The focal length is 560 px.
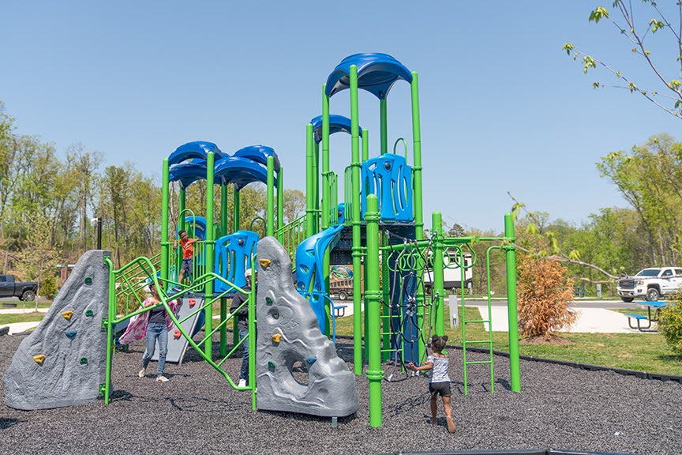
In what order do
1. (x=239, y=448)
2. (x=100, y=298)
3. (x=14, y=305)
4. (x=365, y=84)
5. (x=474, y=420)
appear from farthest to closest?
(x=14, y=305) → (x=365, y=84) → (x=100, y=298) → (x=474, y=420) → (x=239, y=448)

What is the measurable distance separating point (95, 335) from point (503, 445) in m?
5.05

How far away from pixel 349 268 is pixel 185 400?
1245 inches

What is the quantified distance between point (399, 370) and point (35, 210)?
46332mm

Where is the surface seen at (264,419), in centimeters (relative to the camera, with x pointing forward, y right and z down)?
(621, -85, 214)

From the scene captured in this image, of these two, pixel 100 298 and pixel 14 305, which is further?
pixel 14 305

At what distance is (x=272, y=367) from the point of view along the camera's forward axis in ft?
21.4

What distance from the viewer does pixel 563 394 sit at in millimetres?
7535

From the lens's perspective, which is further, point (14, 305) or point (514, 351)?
point (14, 305)

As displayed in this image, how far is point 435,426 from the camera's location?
19.2ft

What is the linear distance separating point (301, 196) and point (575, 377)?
42379 mm

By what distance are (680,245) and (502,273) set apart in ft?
122

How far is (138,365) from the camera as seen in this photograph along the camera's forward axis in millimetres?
10359

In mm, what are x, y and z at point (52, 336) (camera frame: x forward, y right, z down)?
(6891, -3571, 1343)

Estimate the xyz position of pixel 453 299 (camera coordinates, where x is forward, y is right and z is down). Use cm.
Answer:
(1399, 283, 182)

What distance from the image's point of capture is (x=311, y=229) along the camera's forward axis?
11109mm

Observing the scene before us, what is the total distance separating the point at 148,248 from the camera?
5144cm

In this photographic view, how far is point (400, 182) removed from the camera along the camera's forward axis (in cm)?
941

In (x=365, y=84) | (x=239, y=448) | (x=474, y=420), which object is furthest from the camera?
(x=365, y=84)

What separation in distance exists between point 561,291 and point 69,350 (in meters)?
10.8

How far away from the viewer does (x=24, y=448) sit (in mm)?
5230

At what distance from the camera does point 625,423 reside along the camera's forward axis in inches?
236

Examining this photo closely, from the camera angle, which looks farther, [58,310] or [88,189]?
[88,189]
